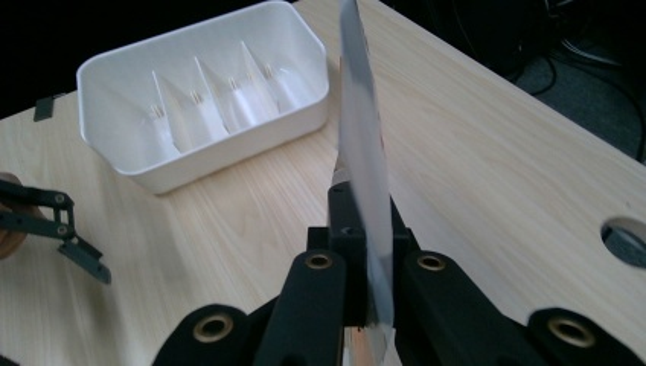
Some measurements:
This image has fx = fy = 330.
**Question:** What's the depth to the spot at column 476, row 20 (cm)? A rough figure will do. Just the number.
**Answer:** 124

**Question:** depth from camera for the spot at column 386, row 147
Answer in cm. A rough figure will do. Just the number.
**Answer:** 36

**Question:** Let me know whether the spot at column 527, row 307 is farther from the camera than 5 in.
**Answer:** yes

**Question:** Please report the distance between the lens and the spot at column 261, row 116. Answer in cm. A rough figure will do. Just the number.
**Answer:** 40

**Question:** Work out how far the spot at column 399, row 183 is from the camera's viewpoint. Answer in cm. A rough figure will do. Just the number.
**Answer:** 33

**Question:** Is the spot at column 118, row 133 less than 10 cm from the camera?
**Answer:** no

